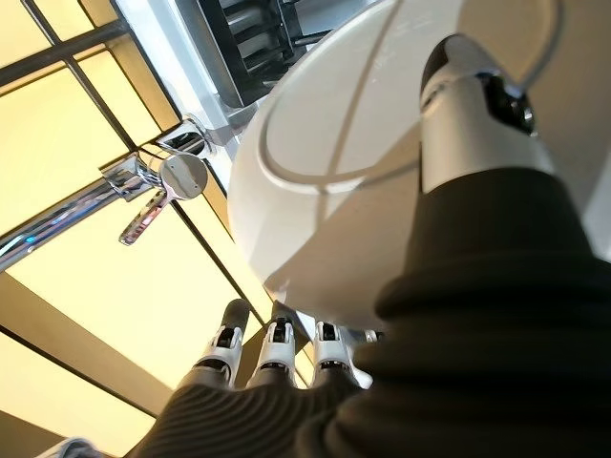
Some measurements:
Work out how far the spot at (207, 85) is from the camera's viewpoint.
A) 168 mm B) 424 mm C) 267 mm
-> C)
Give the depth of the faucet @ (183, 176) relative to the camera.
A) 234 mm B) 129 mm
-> A)
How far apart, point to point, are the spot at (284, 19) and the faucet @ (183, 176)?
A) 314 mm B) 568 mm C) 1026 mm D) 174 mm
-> D)
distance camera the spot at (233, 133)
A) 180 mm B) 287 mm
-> B)
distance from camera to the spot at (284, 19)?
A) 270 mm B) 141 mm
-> A)
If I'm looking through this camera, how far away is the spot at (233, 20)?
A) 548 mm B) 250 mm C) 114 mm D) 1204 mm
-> B)
